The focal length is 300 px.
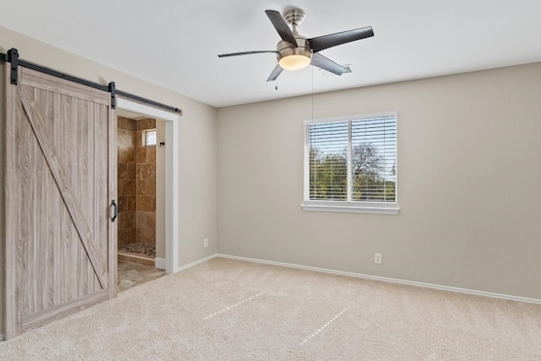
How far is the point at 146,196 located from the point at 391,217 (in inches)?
184

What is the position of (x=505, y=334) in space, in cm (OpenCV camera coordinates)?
(199, 130, 255)

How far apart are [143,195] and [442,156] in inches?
211

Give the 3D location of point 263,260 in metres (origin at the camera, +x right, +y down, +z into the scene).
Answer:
(-0.11, 1.26, 4.77)

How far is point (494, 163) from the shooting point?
3.35 m

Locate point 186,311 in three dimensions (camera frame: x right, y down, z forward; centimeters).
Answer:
(-83, 130, 301)

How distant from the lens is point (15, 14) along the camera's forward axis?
7.56ft

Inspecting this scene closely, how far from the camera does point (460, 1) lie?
2.12 metres

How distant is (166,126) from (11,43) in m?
1.94

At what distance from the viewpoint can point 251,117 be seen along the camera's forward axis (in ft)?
16.1

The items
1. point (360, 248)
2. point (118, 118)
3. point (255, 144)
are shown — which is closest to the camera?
point (360, 248)

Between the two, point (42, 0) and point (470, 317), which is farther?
point (470, 317)

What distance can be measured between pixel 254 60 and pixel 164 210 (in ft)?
8.48

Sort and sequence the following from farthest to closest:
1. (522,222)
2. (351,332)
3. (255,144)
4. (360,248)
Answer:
(255,144), (360,248), (522,222), (351,332)

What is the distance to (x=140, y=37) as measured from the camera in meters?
2.67

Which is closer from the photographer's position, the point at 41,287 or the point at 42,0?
the point at 42,0

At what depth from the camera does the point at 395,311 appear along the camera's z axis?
2.99 metres

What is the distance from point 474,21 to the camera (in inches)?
93.9

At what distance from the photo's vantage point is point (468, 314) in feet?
9.57

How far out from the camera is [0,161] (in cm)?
248

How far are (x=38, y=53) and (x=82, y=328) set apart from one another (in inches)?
97.6

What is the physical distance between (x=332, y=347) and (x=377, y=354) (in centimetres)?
34

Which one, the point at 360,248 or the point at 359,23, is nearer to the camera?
the point at 359,23
